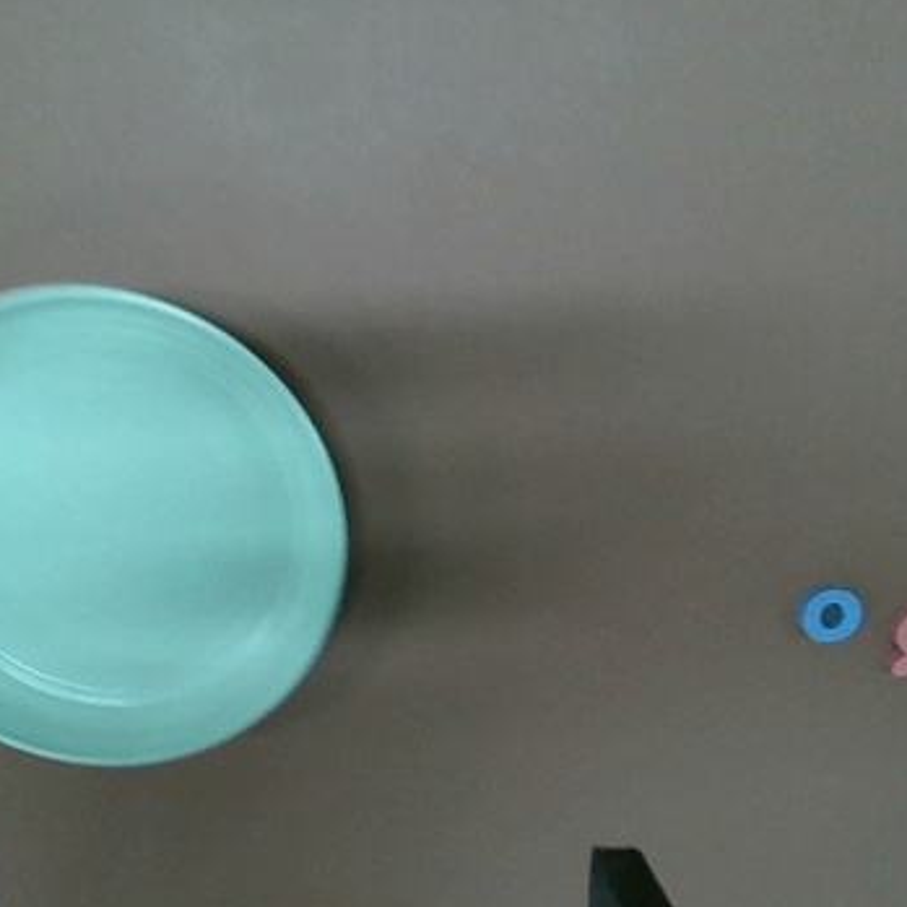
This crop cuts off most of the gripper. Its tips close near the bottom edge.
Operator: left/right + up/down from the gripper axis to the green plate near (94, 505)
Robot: Left by 9.9 centimeters and up by 3.4 centimeters.
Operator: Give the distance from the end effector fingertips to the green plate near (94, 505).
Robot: 27.5 centimeters.
